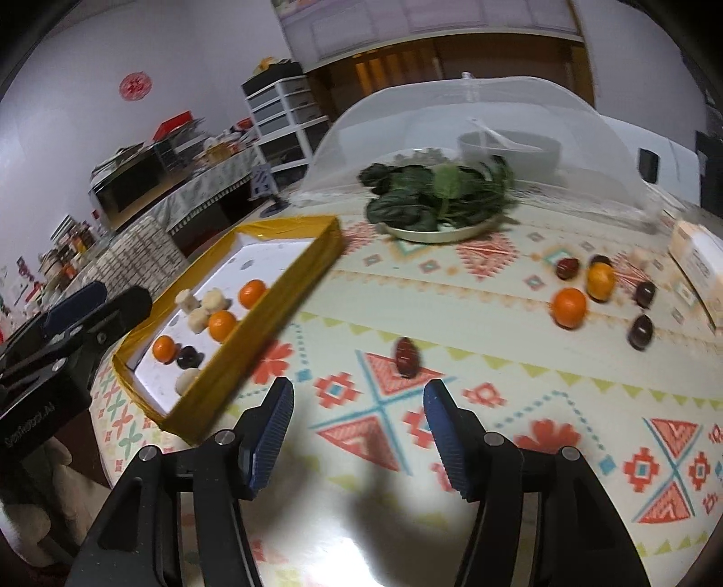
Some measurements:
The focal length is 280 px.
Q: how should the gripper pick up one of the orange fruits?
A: close around its middle gently so it doesn't get squashed or roll away.
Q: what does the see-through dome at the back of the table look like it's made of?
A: it looks like thin, sheer mesh or netting.
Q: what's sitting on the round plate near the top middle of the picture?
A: a pile of leafy greens
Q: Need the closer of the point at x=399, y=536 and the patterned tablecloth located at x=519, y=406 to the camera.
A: The point at x=399, y=536
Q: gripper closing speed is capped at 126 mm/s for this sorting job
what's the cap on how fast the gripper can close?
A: it's capped at 126 mm/s.
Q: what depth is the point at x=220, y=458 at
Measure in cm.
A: 6.4 cm
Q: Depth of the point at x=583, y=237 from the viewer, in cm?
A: 25.1 cm
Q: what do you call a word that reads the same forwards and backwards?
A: a palindrome
